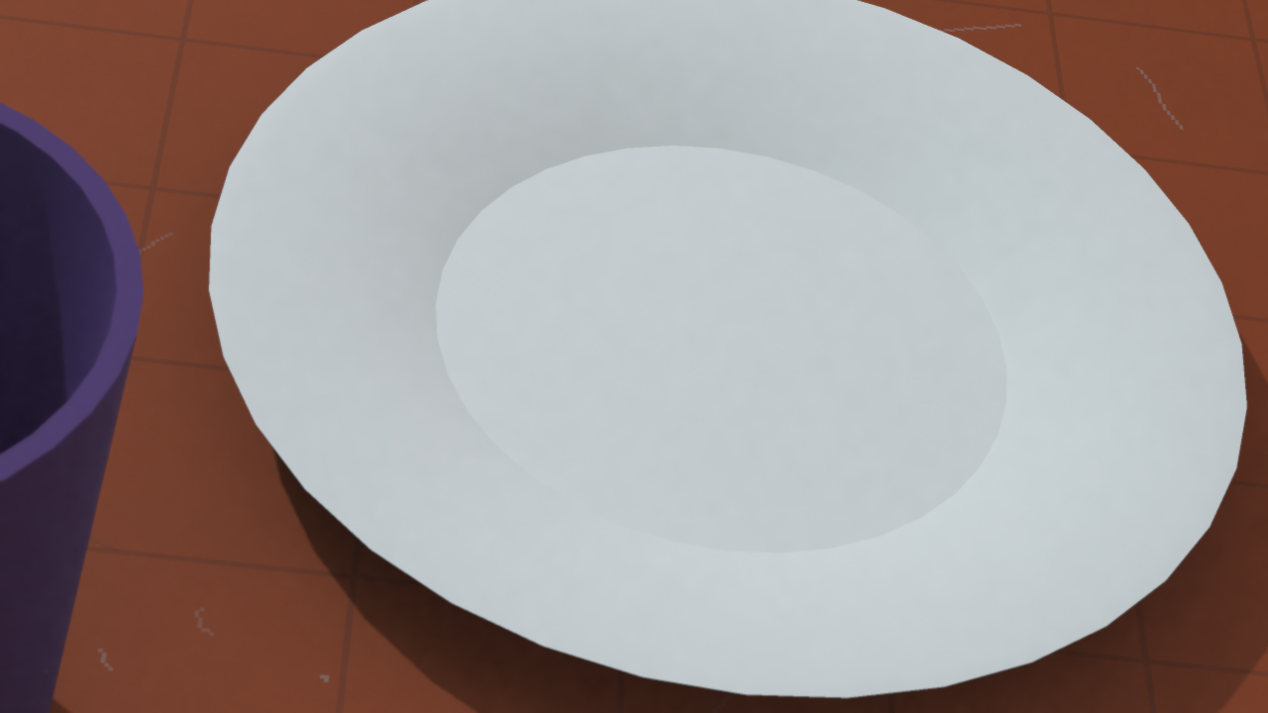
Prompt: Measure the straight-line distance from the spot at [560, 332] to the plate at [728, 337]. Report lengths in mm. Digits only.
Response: 27

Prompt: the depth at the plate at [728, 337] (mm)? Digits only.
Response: 457

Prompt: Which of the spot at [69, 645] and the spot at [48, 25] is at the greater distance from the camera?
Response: spot at [48, 25]

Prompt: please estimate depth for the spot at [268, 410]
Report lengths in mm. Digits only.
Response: 416

